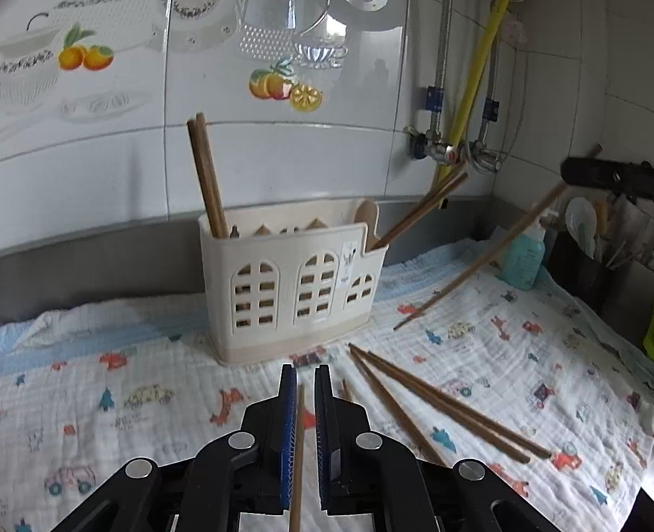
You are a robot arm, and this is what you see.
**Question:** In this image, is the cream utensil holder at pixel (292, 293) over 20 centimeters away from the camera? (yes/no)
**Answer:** yes

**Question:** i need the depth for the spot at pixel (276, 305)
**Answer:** 31.0 centimeters

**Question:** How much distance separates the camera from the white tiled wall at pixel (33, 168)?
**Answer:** 25.1 centimeters

